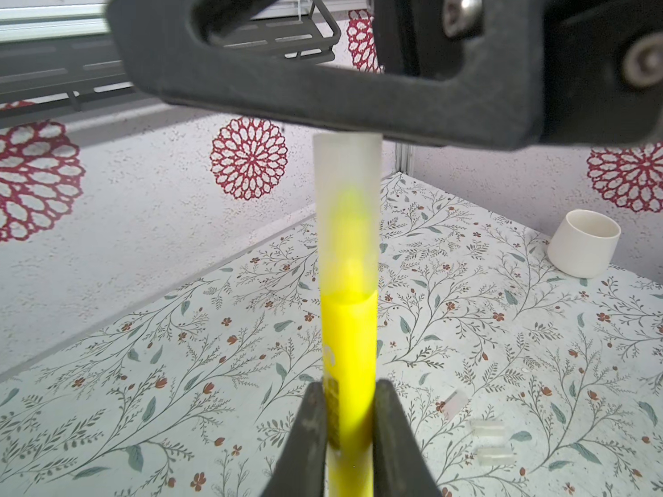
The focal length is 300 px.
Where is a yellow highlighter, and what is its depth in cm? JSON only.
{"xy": [347, 219], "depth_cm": 7.0}
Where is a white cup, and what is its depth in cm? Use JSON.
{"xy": [582, 247], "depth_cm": 51.4}
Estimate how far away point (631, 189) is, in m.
0.552
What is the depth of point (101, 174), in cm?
47.8
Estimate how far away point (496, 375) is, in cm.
41.9
